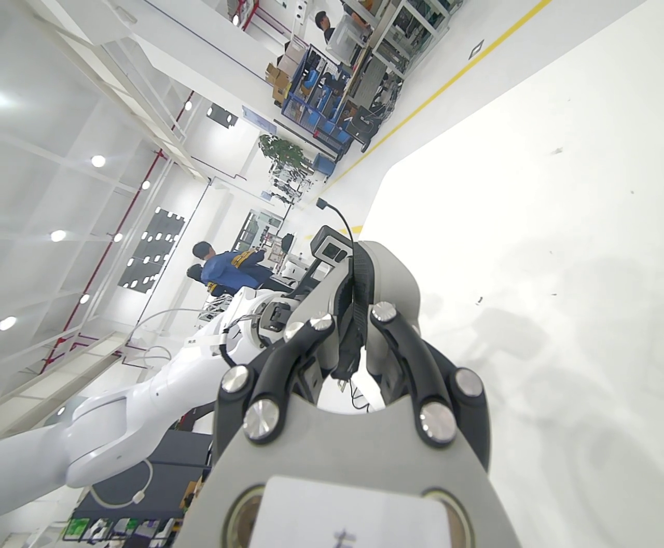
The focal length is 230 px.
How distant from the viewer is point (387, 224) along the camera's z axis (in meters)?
0.606

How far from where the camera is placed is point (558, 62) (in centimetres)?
34.4

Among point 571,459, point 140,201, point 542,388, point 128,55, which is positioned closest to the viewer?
point 571,459

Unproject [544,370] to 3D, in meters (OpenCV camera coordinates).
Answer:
(0.175, 0.104, 0.211)

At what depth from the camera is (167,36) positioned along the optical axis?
11.492 feet

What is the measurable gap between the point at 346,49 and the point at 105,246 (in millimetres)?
6348

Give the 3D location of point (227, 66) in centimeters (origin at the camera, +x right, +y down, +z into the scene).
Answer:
(-207.5, -316.8, 385.9)

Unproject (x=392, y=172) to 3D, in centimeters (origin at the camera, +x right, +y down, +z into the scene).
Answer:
(12.7, -26.2, 72.3)

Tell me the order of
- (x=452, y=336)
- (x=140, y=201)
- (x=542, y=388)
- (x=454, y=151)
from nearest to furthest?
(x=542, y=388) → (x=452, y=336) → (x=454, y=151) → (x=140, y=201)

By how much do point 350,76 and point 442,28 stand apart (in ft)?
4.577

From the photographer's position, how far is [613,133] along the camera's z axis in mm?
240

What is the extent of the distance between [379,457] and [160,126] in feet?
21.098

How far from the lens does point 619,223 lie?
206 mm

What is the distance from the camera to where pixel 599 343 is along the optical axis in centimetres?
18.8

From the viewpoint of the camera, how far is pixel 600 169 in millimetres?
237

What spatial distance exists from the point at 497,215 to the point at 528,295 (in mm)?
125

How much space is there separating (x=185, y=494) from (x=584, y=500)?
185.83 inches

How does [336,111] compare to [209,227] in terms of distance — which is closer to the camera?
[336,111]

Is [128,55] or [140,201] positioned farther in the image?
[140,201]

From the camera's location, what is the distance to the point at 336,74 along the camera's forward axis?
4070 millimetres

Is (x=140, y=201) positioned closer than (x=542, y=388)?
No

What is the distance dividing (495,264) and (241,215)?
6740 mm

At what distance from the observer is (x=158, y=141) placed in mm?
5215
